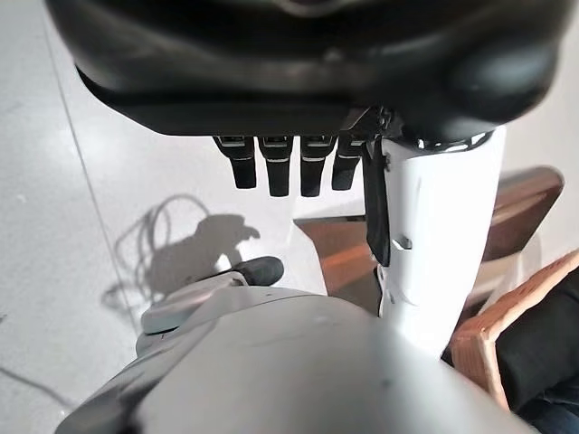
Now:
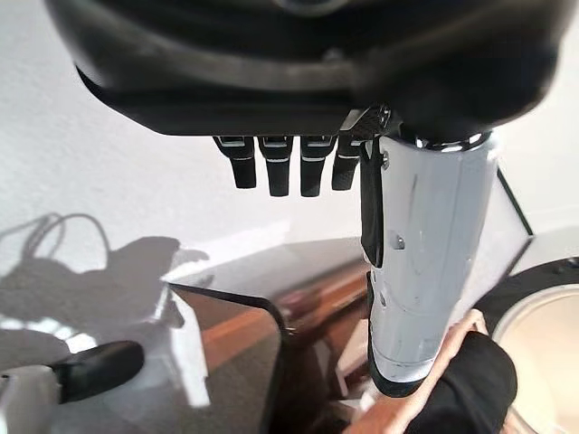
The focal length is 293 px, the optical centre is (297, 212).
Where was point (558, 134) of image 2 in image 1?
out of view
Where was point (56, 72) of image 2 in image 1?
hidden
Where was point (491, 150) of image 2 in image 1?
on the gripper
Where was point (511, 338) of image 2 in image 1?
out of view
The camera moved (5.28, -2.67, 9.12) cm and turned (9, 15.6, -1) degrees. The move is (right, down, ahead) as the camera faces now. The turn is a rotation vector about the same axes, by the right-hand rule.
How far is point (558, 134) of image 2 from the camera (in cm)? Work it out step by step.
In image 1: out of view, so can't triangulate
Estimated depth ≈ 120.8 cm
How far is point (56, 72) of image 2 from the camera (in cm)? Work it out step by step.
In image 1: hidden, so can't triangulate
Estimated depth ≈ 42.9 cm
